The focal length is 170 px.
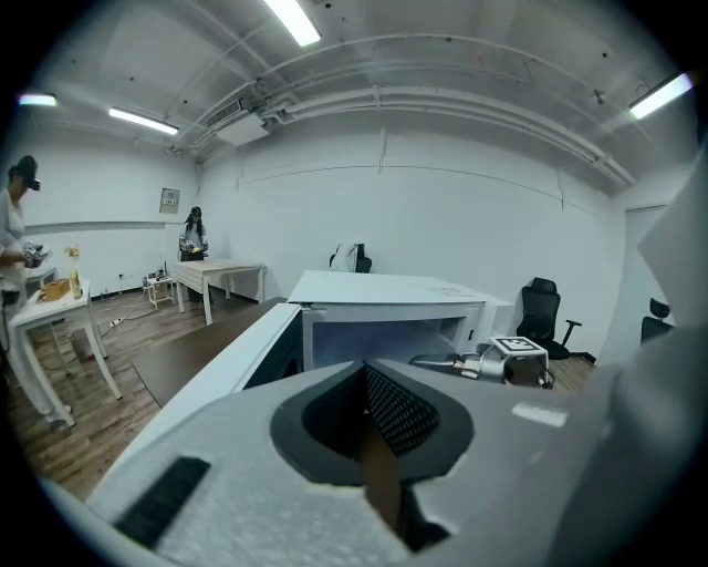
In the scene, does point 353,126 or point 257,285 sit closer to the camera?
point 353,126

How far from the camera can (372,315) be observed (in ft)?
0.77

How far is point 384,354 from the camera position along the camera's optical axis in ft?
1.46

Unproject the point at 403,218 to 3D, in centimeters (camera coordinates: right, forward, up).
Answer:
(49.3, 180.8, 70.6)

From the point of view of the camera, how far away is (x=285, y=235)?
2.26 metres

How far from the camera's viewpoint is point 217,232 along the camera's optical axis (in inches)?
107.34

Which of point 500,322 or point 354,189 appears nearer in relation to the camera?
point 500,322

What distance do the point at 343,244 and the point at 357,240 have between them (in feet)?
0.63

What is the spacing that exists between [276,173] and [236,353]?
2.98 meters

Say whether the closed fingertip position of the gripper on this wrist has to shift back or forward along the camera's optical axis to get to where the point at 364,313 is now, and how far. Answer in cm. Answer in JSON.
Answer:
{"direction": "forward", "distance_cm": 12.0}

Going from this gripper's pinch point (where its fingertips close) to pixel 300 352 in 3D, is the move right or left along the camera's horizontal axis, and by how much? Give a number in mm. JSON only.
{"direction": "left", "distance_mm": 82}

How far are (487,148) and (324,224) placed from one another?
7.442ft

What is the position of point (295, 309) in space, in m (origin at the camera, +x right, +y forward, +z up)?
(-0.073, 0.181, -0.033)

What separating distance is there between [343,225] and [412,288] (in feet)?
6.02

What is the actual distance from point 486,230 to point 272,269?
2.90m

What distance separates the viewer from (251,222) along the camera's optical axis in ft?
7.96

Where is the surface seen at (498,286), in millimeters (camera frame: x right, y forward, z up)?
(1599, 1610, -66)

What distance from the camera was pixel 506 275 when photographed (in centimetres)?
156.6

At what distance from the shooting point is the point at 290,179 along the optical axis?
7.007 ft

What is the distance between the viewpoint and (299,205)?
214.3 cm

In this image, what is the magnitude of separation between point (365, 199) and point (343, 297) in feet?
6.34

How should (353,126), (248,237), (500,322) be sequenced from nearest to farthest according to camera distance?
(500,322), (353,126), (248,237)

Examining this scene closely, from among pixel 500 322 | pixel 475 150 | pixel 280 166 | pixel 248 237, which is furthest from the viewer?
pixel 248 237

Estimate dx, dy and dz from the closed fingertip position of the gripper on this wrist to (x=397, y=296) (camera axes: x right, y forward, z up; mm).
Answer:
(55, 163, 27)

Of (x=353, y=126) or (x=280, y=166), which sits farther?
(x=280, y=166)

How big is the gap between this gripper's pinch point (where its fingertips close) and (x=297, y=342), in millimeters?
107

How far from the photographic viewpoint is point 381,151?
175.5cm
